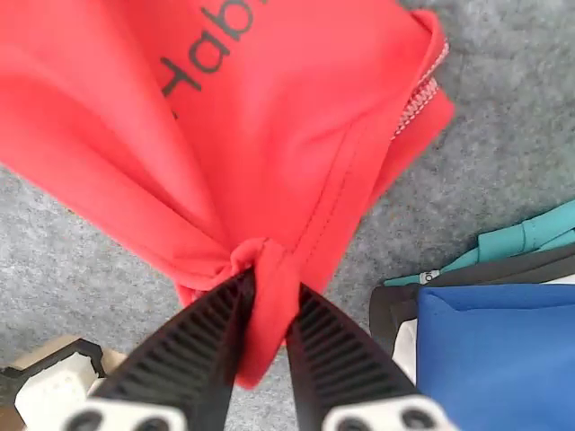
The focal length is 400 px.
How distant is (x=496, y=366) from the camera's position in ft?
0.497

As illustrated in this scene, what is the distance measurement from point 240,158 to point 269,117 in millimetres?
21

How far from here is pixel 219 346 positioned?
97mm

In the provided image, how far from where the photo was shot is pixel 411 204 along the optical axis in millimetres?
197

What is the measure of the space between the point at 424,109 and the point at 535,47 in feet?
0.174

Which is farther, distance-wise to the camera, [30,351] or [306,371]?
[30,351]

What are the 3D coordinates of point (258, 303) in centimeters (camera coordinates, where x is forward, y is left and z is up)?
(12.1, 1.1, -2.6)

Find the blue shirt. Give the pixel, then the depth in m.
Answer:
(494,354), 0.150 m

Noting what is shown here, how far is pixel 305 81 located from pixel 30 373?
0.261 meters

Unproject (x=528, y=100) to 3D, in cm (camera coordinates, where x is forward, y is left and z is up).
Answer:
(17.1, -9.8, 4.9)

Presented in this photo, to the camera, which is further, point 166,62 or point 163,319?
point 163,319

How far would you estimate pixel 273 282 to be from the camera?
0.397ft

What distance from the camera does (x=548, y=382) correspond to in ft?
0.501

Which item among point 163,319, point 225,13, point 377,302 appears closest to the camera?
point 225,13

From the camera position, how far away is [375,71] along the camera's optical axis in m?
0.152

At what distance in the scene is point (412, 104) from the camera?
0.505ft

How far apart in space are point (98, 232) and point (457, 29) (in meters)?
0.195

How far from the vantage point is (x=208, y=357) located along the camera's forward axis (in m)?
0.092
